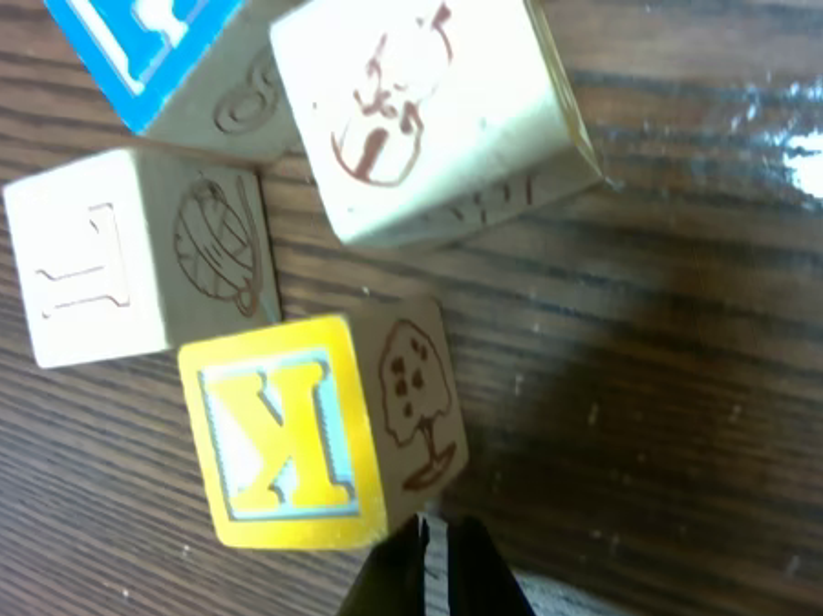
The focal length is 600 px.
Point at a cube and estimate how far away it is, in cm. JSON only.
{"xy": [320, 393], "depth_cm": 7.5}
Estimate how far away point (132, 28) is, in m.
0.082
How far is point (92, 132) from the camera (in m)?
0.128
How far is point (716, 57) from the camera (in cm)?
8.3
